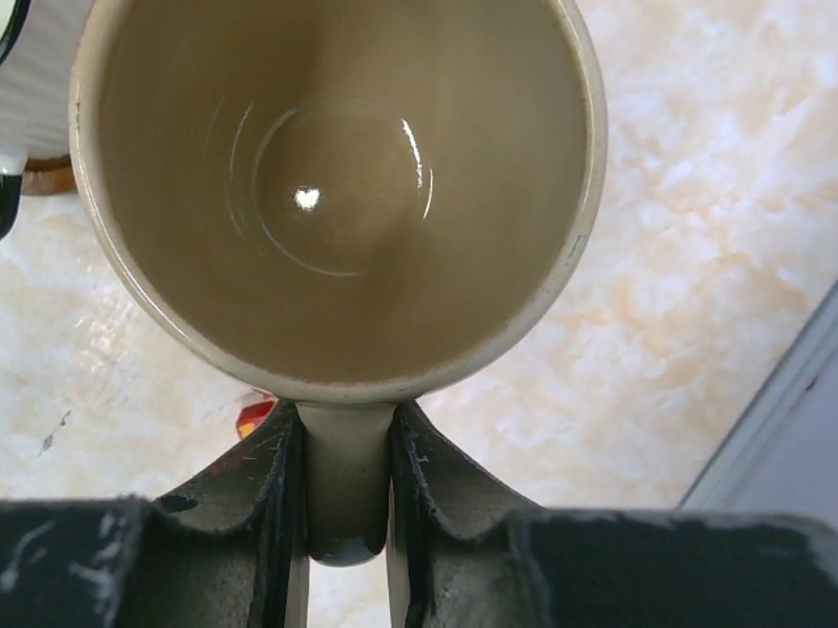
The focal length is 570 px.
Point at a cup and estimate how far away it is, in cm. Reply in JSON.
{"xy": [337, 151], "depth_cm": 14.1}
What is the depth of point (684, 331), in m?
0.270
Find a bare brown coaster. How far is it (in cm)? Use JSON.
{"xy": [49, 175], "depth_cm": 22.5}
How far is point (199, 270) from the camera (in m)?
0.109
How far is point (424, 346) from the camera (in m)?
0.103
